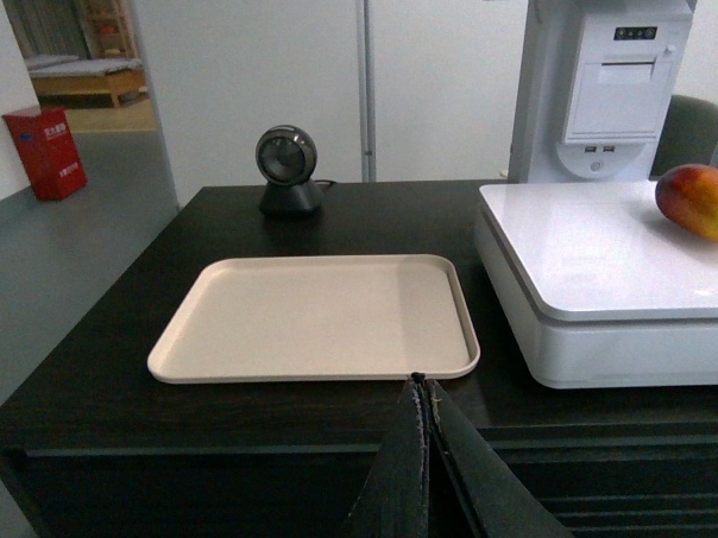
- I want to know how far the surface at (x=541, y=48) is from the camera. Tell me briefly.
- Relative to the camera, the surface at (x=541, y=48) sits at a depth of 59.2 centimetres.
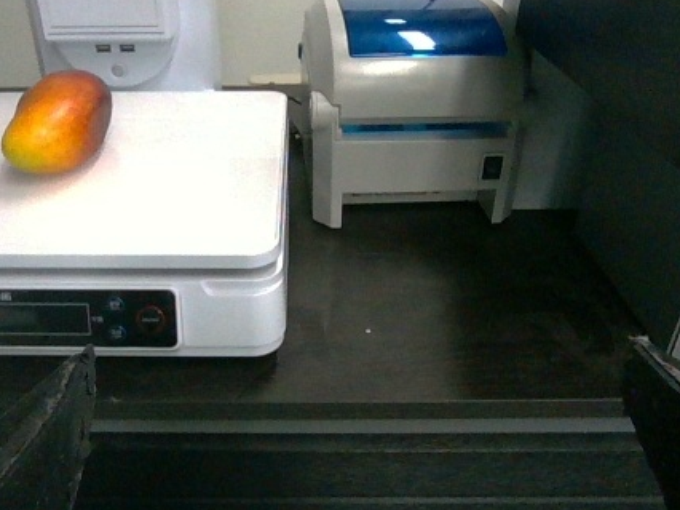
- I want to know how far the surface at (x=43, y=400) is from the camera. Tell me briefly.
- Relative to the camera, the surface at (x=43, y=400) sits at a depth of 8.5 centimetres.
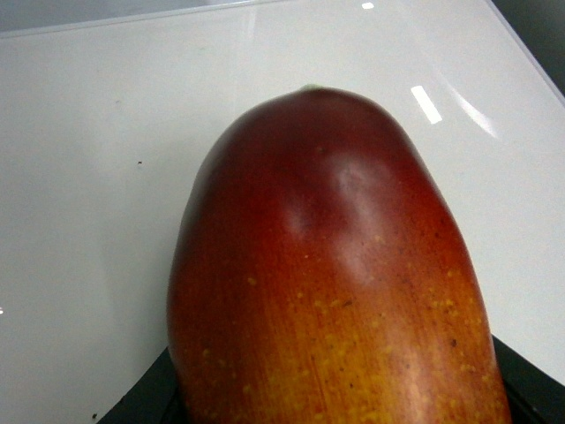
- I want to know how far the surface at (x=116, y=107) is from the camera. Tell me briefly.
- Relative to the camera, the surface at (x=116, y=107) sits at a depth of 13.7 centimetres.
